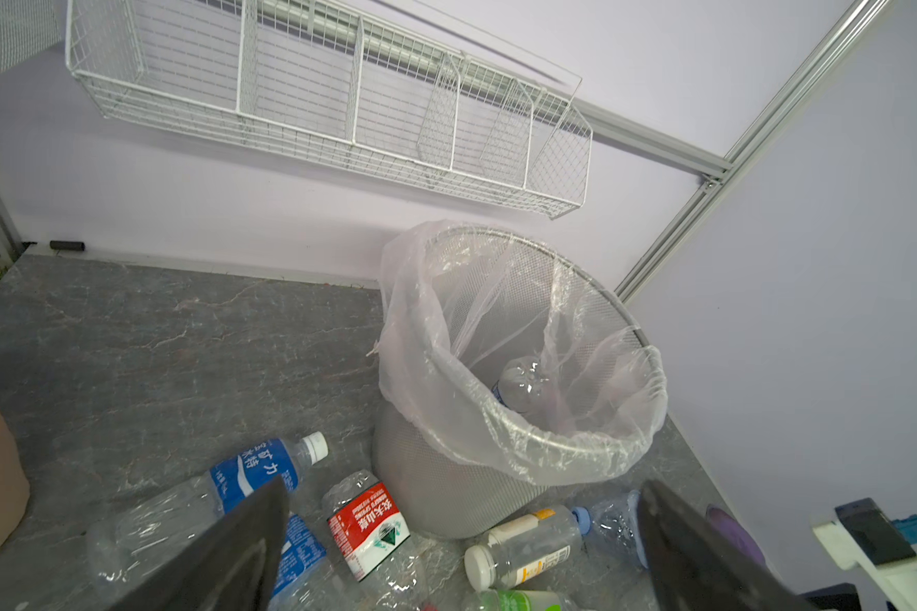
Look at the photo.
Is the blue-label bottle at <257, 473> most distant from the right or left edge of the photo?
right
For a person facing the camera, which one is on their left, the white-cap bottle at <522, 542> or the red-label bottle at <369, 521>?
the white-cap bottle
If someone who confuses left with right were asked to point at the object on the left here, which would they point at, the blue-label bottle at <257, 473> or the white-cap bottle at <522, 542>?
the white-cap bottle
